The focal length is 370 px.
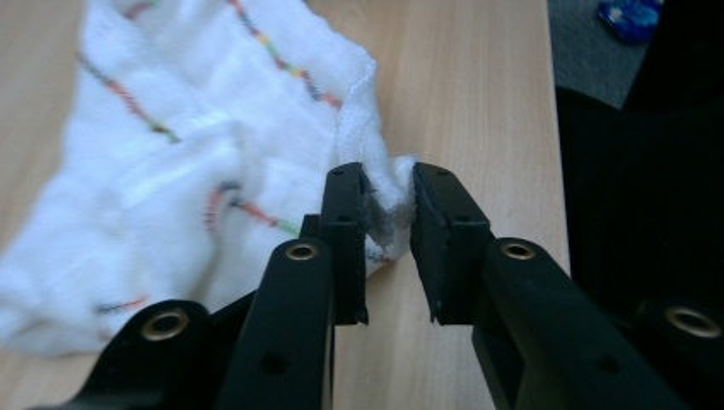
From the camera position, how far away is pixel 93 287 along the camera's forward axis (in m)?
0.139

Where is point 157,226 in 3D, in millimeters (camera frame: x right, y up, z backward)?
(-78, -8, -141)

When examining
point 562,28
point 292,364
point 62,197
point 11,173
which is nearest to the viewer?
point 292,364

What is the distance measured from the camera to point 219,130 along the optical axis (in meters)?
0.180

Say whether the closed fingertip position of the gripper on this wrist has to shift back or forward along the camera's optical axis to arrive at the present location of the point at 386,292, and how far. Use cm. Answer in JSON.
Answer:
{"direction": "forward", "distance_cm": 3.8}

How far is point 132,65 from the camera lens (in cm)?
19.0

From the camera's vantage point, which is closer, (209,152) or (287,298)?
(287,298)

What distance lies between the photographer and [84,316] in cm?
13.5

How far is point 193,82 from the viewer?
20.2 centimetres

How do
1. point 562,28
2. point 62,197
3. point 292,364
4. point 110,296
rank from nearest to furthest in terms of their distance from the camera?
point 292,364 → point 110,296 → point 62,197 → point 562,28

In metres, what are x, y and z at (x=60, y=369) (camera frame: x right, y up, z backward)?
(-0.113, -0.062, -0.138)

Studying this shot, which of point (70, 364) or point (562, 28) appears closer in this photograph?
point (70, 364)

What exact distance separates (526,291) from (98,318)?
146 millimetres

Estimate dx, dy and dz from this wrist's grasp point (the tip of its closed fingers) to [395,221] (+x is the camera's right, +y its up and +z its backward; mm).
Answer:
(-1, -2, 8)

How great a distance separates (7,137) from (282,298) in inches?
9.09

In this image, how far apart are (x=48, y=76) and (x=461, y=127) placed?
24.4 cm

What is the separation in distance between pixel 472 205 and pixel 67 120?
0.739 ft

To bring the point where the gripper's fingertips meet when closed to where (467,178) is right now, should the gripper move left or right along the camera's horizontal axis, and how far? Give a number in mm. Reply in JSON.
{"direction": "right", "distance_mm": 39}

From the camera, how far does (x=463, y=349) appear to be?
0.138 meters

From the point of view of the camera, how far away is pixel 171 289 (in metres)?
0.135

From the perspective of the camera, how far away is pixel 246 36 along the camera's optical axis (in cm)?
21.4

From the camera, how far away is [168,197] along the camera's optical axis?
15.1cm

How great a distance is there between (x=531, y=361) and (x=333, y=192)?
57mm

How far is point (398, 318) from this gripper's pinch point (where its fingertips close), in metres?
0.054

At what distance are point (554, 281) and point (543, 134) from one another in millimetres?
135

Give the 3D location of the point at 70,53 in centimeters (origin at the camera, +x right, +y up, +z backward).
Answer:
(-18.1, 9.4, -22.9)

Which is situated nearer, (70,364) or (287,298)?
(287,298)
